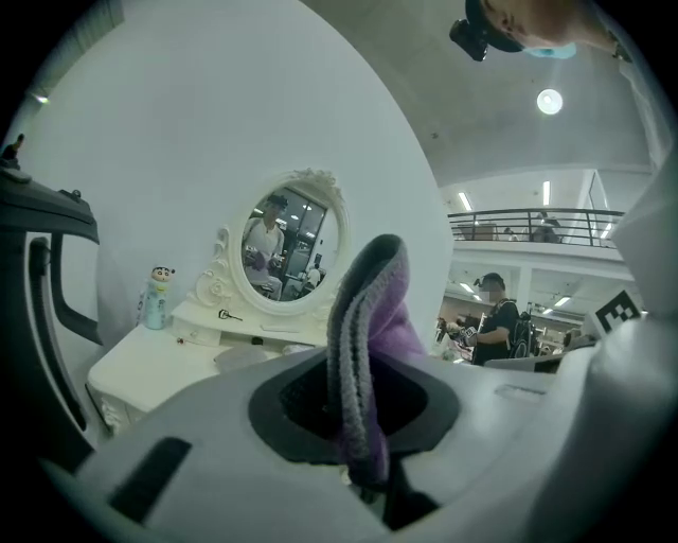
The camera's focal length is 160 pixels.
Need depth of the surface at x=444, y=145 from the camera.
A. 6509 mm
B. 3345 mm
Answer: B.
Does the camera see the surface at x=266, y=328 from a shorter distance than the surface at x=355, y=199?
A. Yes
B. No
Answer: A.
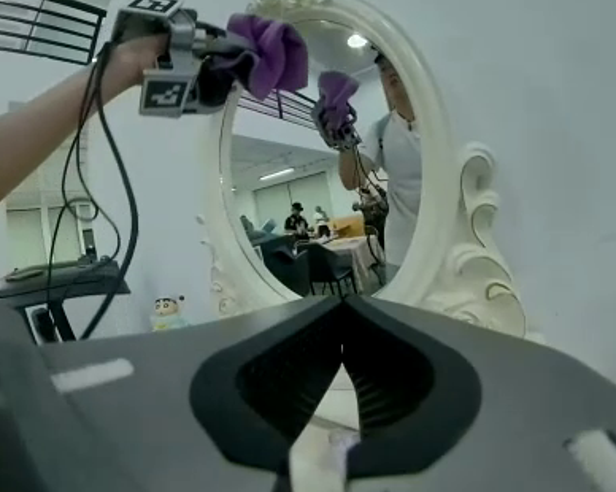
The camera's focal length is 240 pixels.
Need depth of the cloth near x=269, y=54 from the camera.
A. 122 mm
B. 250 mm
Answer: B.
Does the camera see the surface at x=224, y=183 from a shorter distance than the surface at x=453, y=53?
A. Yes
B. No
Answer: B.
